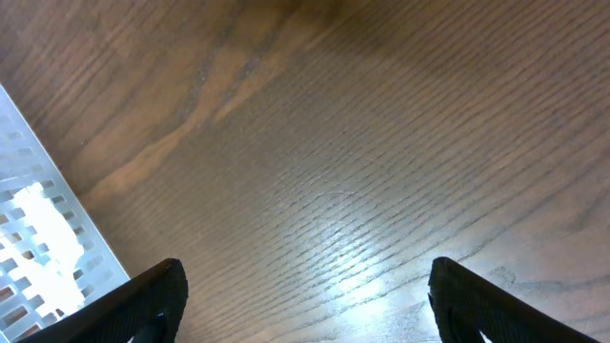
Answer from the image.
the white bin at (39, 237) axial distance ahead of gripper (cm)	9.8
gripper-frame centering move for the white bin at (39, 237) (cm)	18.0 left / 5.7 down
